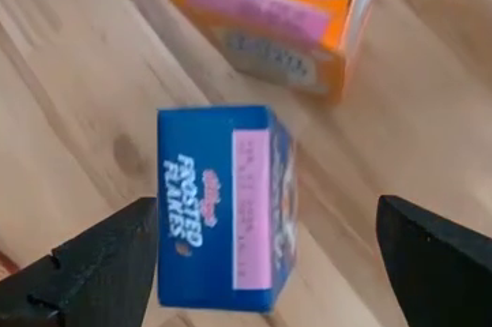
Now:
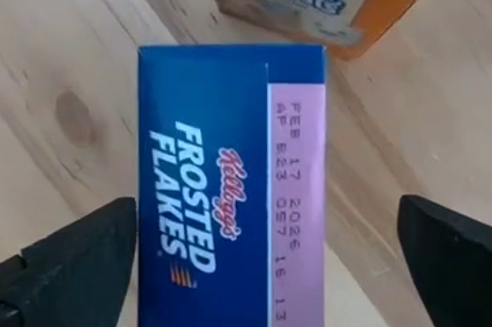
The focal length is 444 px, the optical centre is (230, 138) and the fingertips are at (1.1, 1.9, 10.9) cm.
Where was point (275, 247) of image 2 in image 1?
[238, 230]
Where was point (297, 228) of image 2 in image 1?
[252, 218]
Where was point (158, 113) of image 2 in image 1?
[168, 150]
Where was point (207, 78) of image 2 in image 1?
[197, 128]
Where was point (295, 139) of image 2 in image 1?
[250, 163]
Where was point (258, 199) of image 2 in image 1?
[227, 201]
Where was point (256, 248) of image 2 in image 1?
[226, 231]
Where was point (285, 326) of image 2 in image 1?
[244, 279]
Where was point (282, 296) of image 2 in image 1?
[243, 261]
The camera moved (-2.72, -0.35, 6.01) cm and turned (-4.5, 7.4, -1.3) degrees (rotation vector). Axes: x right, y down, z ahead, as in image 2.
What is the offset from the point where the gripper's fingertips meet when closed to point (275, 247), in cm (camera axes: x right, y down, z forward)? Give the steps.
In image 1: (238, 230)
Lens distortion: small
With the camera's turn undone = (238, 230) rotated by (4.5, -7.4, 1.3) degrees = (179, 194)
Parallax in x = 179 - 275 = -96 px
Pixels from centre = 179 - 230 = -51 px
Depth = (focal length · move right - pixels from centre · move ahead) / parallax = (444 · (-2.72) - (-51) · 6.01) / (-96) = (-1207.68 - (-306.51)) / (-96) = -901.17 / (-96) = 9.4 cm
Right of the camera = (x - centre x) · depth / focal length = (275 - 230) · 9.4 / 444 = 1.0 cm
Down from the camera = (y - centre y) · depth / focal length = (247 - 138) · 9.4 / 444 = 2.3 cm
From the fingertips = (right, down, depth) - fingertips = (1.0, 2.3, 9.4) - (1.1, 1.9, 10.9) = (-0.1, 0.4, -1.5) cm
Would closing now pinch that exact spot? yes
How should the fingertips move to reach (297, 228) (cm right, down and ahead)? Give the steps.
In image 1: (252, 218)
Lens distortion: small
With the camera's turn undone = (252, 218) rotated by (4.5, -7.4, 1.3) degrees = (193, 182)
Parallax in x = 193 - 297 = -104 px
Pixels from centre = 193 - 230 = -37 px
Depth = (focal length · move right - pixels from centre · move ahead) / parallax = (444 · (-2.72) - (-37) · 6.01) / (-104) = (-1207.68 - (-222.37)) / (-104) = -985.31 / (-104) = 9.5 cm
Right of the camera = (x - centre x) · depth / focal length = (297 - 230) · 9.5 / 444 = 1.4 cm
Down from the camera = (y - centre y) · depth / focal length = (228 - 138) · 9.5 / 444 = 1.9 cm
From the fingertips = (right, down, depth) - fingertips = (1.4, 1.9, 9.5) - (1.1, 1.9, 10.9) = (0.3, 0.0, -1.4) cm
Would closing now pinch that exact spot? yes
